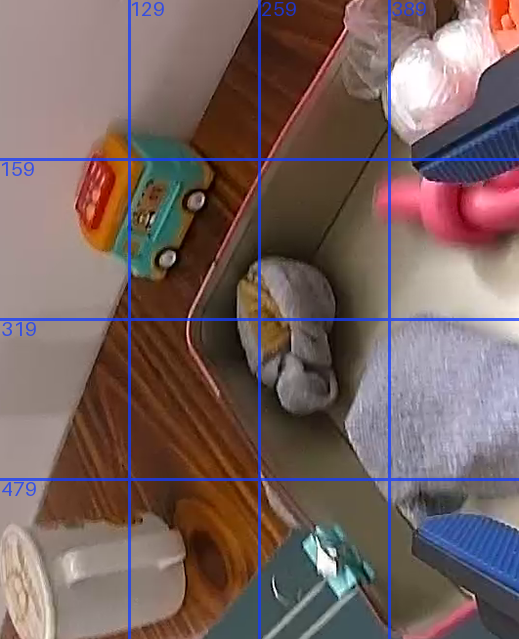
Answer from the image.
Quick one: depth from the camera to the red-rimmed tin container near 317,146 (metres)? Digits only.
0.246

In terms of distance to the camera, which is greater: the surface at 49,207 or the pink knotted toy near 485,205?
surface at 49,207

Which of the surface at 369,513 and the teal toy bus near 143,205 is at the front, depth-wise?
surface at 369,513

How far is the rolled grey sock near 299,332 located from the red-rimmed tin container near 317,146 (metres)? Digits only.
0.080

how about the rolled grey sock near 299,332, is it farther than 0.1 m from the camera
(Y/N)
Y

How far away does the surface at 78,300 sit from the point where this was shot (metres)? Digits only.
0.425

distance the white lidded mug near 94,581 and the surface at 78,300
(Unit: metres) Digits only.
0.202

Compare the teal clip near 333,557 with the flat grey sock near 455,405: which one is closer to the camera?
flat grey sock

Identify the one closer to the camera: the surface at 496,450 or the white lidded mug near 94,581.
surface at 496,450

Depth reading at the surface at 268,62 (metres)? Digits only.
0.334

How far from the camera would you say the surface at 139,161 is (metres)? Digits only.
0.333

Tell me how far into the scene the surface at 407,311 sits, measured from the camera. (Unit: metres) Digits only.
0.252

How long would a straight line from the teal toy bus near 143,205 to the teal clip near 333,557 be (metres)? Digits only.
0.235

